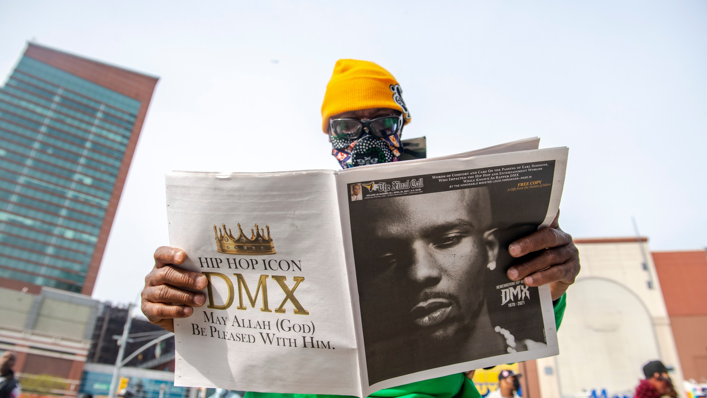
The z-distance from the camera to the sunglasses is 873 mm.
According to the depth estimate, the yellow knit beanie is 886 mm from the camera.
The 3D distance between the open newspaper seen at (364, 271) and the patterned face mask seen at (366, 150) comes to 359 mm.
